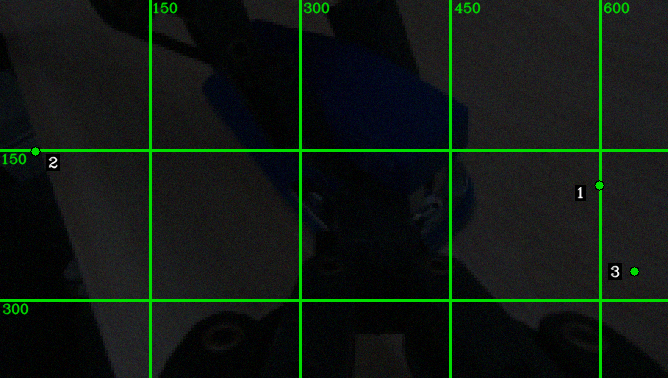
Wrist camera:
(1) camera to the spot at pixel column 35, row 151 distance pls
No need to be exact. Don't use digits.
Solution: one thousand ninety-one millimetres
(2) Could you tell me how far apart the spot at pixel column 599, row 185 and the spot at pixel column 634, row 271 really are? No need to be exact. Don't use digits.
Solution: thirty-three millimetres
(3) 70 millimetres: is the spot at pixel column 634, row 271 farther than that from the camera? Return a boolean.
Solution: true
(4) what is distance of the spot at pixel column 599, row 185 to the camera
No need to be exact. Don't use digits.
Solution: one hundred twenty-eight millimetres
